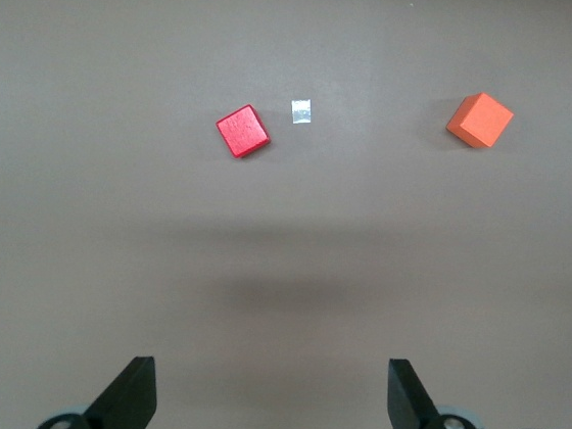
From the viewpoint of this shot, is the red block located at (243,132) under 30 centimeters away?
no

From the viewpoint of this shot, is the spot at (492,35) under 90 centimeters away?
yes

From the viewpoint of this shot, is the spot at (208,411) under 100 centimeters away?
yes

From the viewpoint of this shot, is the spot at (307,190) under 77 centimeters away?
yes

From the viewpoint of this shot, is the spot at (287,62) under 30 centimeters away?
no

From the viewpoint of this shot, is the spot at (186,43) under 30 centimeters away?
no

